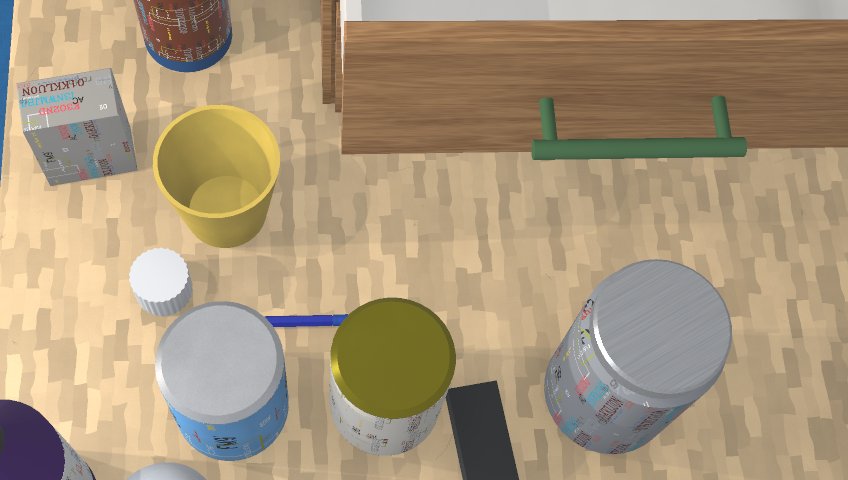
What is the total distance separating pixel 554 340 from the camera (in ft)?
2.695

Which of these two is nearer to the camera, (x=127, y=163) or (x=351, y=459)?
(x=351, y=459)

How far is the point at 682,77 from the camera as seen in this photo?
639 mm

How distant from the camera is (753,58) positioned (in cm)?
62.4

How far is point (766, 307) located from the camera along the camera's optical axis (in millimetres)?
843

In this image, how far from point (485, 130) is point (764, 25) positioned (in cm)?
16.5

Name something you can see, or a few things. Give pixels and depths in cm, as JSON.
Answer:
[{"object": "box", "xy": [77, 126], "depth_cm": 76.8}, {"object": "cap", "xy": [161, 281], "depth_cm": 78.6}]

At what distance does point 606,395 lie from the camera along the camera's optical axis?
0.686m

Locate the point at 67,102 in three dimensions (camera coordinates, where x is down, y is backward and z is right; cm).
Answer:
(-8.9, -76.7, -23.0)

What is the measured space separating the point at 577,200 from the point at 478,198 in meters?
0.072

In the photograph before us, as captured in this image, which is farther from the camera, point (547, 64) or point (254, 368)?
point (254, 368)

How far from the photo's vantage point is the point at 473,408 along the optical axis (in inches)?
30.69

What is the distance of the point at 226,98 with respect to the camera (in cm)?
87.3

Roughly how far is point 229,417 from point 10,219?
0.848 feet

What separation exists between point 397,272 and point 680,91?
26.1 centimetres

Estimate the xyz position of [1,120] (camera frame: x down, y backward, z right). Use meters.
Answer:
(-0.185, -1.840, -0.654)

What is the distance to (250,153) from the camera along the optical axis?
81.2 centimetres

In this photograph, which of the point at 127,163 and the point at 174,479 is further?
the point at 127,163
